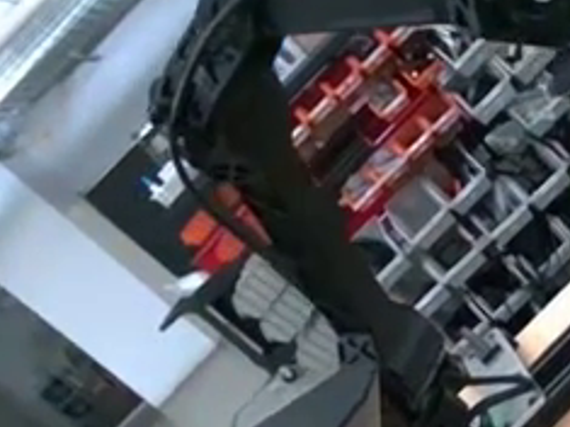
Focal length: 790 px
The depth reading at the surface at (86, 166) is 5.06 metres.
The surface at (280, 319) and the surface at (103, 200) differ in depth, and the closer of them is the surface at (280, 319).
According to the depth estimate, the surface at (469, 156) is 2.23 metres from the camera.
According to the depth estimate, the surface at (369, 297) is 0.59 metres from the camera.
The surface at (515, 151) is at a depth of 2.26 metres.
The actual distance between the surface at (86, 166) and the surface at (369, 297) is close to 4.65 metres.
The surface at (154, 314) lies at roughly 5.10 metres from the camera.
